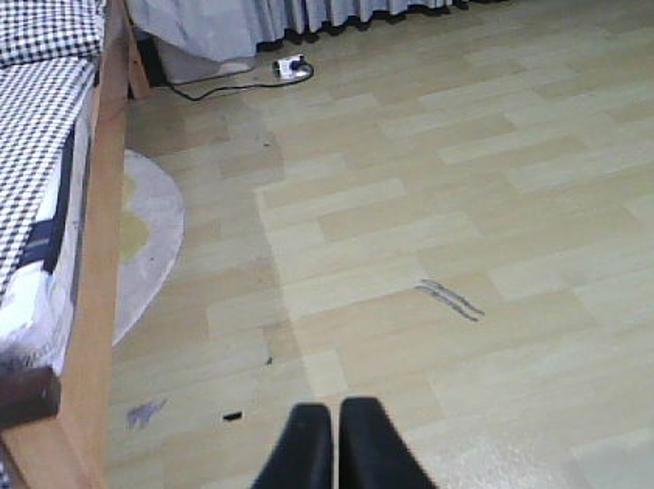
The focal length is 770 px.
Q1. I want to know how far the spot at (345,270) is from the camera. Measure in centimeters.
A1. 174.8 centimeters

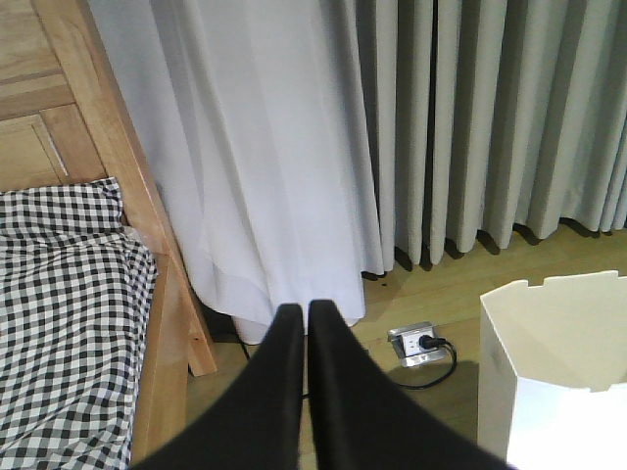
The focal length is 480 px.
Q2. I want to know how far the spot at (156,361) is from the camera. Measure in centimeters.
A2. 78.6 centimeters

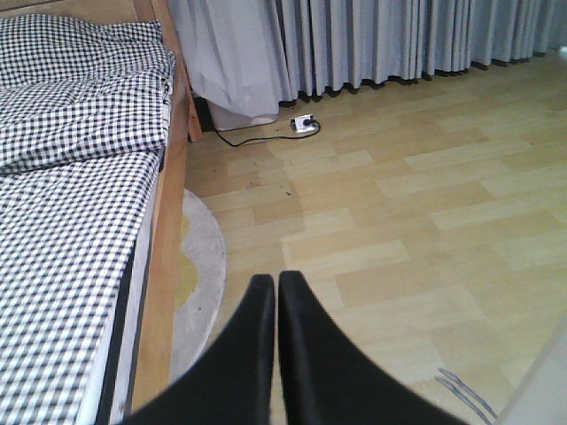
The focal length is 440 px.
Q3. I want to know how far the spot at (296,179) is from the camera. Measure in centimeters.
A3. 184.4 centimeters

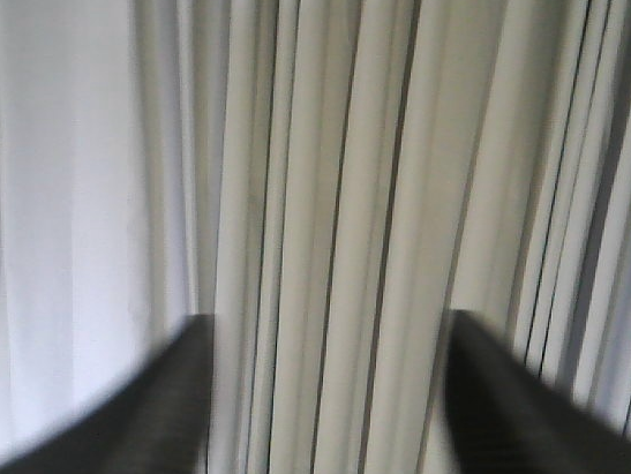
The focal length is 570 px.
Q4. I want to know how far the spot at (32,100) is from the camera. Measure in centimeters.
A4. 102.4 centimeters

